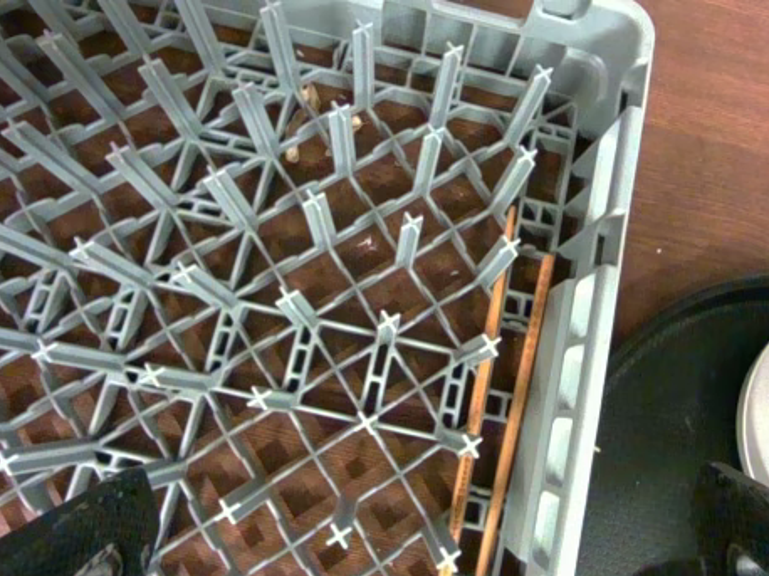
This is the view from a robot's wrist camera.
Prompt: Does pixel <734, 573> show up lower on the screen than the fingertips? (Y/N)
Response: Y

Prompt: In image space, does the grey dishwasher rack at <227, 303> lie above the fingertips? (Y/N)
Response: Y

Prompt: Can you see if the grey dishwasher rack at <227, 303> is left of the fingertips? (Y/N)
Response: Y

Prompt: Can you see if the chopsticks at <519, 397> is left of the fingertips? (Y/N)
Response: N

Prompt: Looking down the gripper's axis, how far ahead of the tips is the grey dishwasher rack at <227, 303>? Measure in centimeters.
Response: 24.0 centimeters

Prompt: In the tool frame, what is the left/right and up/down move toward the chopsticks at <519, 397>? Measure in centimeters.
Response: 5.9 centimeters to the right and 13.4 centimeters down

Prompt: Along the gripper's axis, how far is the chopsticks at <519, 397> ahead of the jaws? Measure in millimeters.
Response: 215 millimeters

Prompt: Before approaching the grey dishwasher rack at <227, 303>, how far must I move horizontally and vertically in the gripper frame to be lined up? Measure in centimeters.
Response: 12.7 centimeters to the left and 8.0 centimeters down

